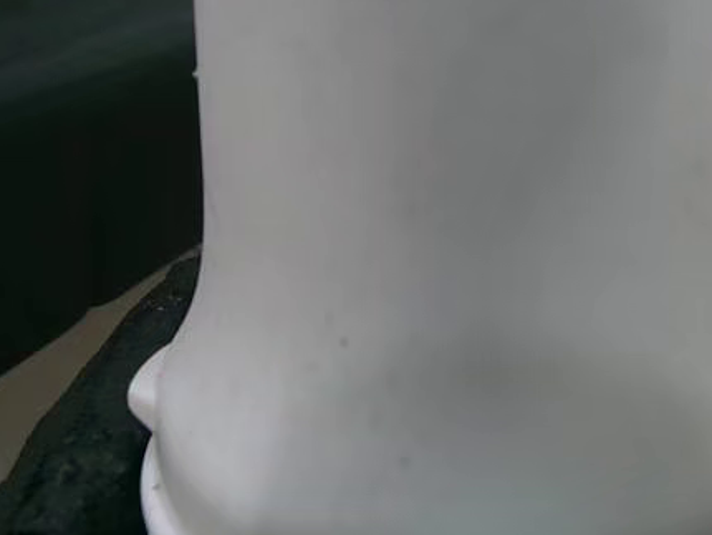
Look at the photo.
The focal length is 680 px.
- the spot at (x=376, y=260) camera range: 0.058 m
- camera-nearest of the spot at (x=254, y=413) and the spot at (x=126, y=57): the spot at (x=254, y=413)
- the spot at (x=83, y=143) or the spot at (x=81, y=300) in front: the spot at (x=83, y=143)
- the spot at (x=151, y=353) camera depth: 0.072 m
